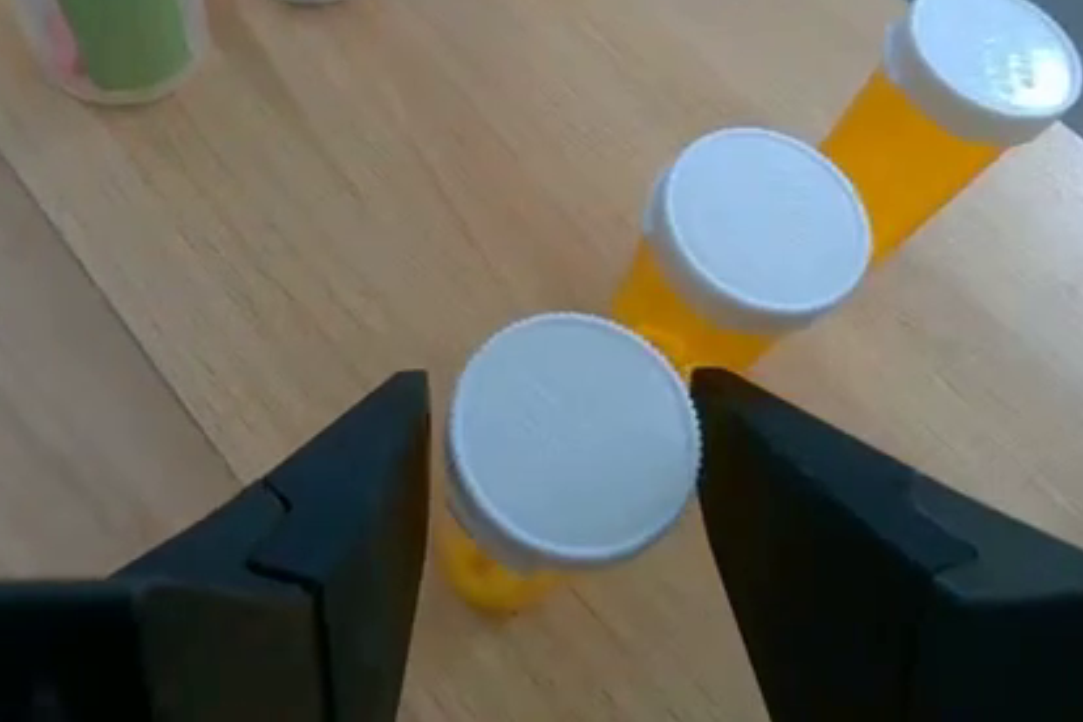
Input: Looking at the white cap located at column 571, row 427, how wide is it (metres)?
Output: 0.026 metres
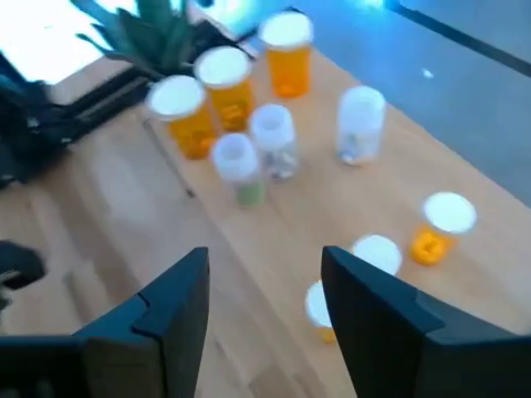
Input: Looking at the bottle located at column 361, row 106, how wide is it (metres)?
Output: 0.033 metres
